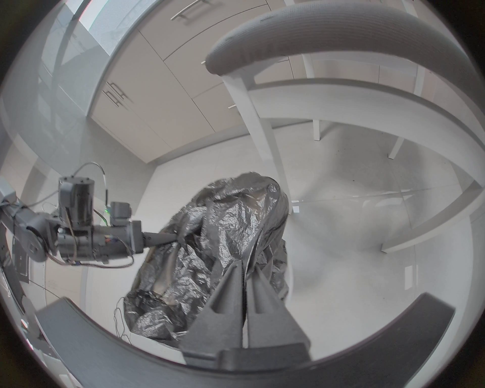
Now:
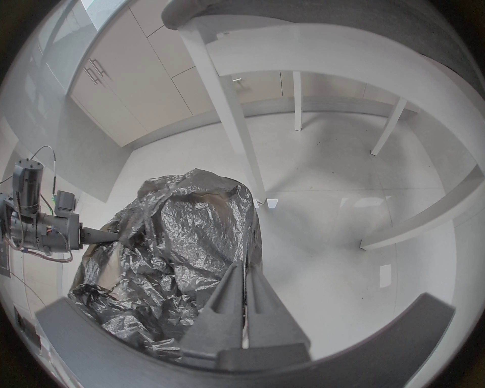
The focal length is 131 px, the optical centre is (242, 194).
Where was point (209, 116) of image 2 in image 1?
[230, 131]
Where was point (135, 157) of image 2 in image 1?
[160, 171]
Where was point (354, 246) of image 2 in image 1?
[375, 249]
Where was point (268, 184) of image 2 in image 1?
[295, 195]
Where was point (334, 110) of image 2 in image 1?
hidden
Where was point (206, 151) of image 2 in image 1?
[231, 165]
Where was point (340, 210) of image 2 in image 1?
[362, 216]
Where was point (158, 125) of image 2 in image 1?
[182, 142]
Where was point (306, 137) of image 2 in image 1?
[326, 146]
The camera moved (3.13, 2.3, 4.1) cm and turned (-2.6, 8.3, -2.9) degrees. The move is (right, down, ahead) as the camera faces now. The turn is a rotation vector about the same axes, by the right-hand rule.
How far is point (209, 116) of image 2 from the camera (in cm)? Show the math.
Match in image 1: (230, 131)
Lens distortion: too large to triangulate
Depth ≈ 64.5 cm
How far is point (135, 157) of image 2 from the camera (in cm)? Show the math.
Match in image 1: (160, 171)
Lens distortion: too large to triangulate
Depth ≈ 84.3 cm
